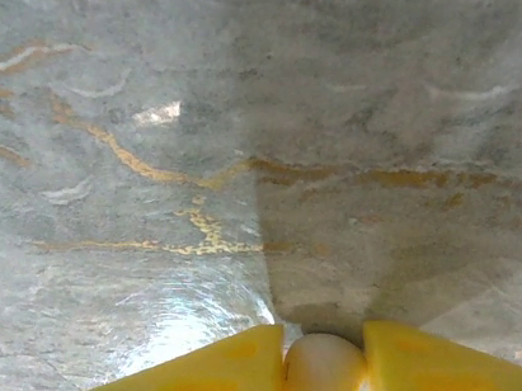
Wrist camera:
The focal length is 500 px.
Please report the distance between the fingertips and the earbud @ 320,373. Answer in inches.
0.3 inches
